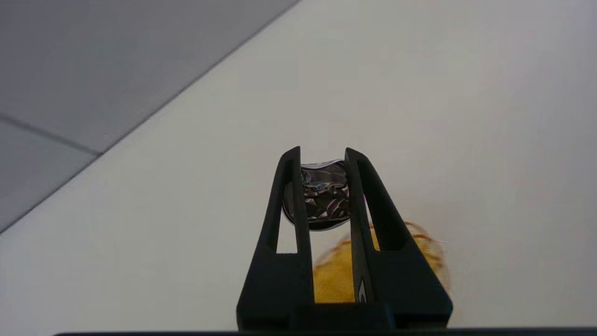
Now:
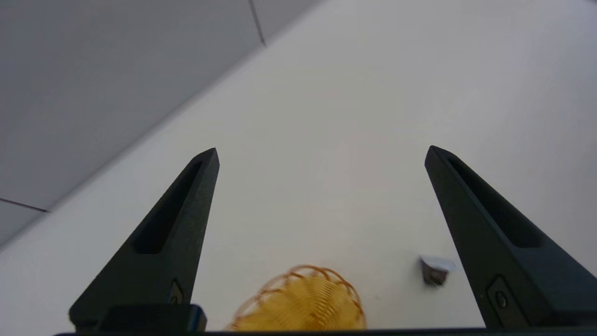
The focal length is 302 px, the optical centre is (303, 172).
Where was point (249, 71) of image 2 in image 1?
[306, 11]
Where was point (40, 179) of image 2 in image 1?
[95, 120]
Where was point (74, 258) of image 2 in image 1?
[133, 203]
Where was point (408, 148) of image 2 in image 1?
[481, 104]
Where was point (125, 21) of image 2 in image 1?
out of view
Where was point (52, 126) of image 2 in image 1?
[112, 62]
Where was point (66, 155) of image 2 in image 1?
[121, 95]
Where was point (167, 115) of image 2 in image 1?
[219, 57]
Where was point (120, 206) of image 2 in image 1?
[175, 151]
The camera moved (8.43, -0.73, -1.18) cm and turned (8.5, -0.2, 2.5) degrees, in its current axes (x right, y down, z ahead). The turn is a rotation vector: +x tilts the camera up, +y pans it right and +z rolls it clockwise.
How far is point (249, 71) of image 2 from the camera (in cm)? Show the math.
Same point in image 1: (306, 11)
Lens distortion: small
Corrected for the turn = (306, 11) rotated by (-8.5, 0.2, -2.5) degrees = (301, 65)
Parallax in x = 301 - 249 = 52 px
Pixels from centre = 301 - 303 = -2 px
Depth = (focal length * move right - pixels from centre * move ahead) / parallax = (302 * 8.43 - (-2) * (-1.18)) / 52 = (2545.86 - 2.36) / 52 = 2543.5 / 52 = 48.9 cm
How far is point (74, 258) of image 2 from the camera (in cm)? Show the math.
Same point in image 1: (133, 203)
Lens distortion: small
Corrected for the turn = (133, 203) rotated by (-8.5, 0.2, -2.5) degrees = (132, 257)
Parallax in x = 132 - 74 = 58 px
Pixels from centre = 132 - 303 = -171 px
Depth = (focal length * move right - pixels from centre * move ahead) / parallax = (302 * 8.43 - (-171) * (-1.18)) / 58 = (2545.86 - 201.78) / 58 = 2344.08 / 58 = 40.4 cm
